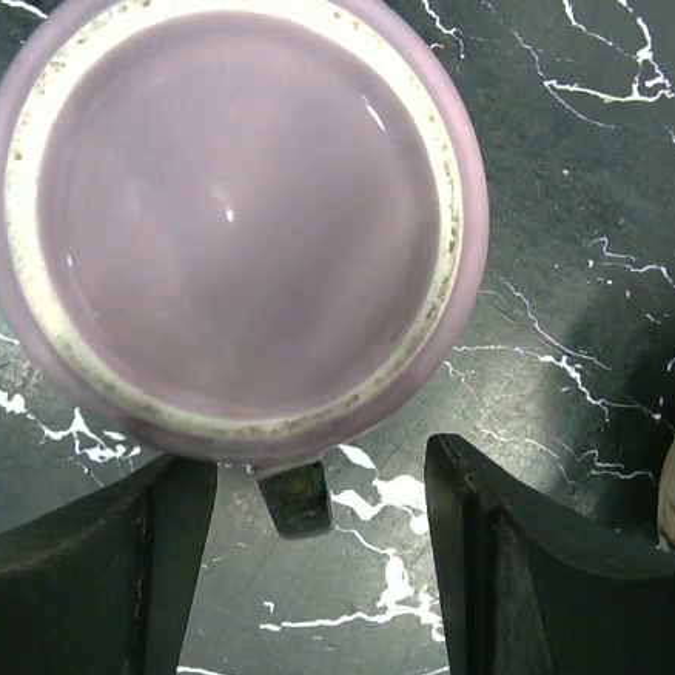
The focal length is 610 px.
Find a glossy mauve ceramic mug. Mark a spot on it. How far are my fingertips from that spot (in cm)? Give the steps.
Where the fingertips would meet: at (321, 444), depth ≈ 14.9 cm
Glossy mauve ceramic mug: at (235, 219), depth ≈ 9.5 cm
Ahead = object depth − fingertip depth = 9.5 − 14.9 = -5.4 cm
Right of the fingertips ≈ -1.1 cm
Down from the fingertips ≈ -4.1 cm
Total distance = √(ahead² + right² + down²) = √((-5.4)² + (-1.1)² + (-4.1)²) = 6.9 cm
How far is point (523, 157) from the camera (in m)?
0.182
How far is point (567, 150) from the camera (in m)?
0.184
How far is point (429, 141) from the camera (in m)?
0.095
